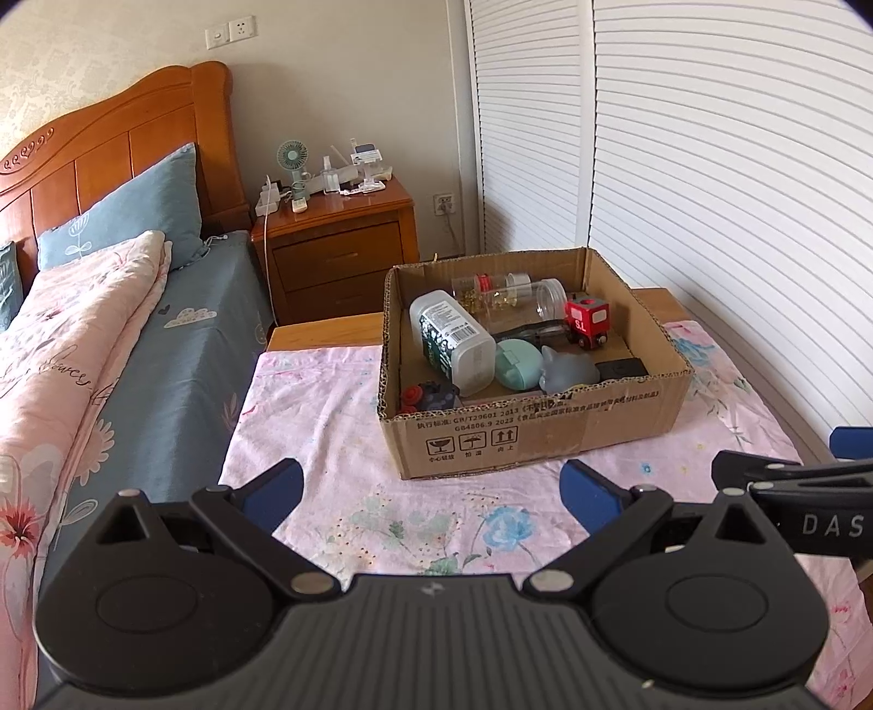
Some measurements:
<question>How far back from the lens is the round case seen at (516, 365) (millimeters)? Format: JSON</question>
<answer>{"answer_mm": 364}</answer>
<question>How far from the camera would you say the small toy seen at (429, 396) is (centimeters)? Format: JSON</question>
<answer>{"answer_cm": 33.2}</answer>
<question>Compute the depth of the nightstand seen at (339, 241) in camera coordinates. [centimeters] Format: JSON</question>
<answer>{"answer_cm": 112.1}</answer>
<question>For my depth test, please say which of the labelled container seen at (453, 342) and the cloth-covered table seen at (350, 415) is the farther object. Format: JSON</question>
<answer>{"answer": "cloth-covered table"}</answer>
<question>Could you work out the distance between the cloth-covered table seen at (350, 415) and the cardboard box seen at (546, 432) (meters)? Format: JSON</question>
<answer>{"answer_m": 0.192}</answer>
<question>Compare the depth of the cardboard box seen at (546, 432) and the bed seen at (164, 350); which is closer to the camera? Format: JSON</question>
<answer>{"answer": "cardboard box"}</answer>
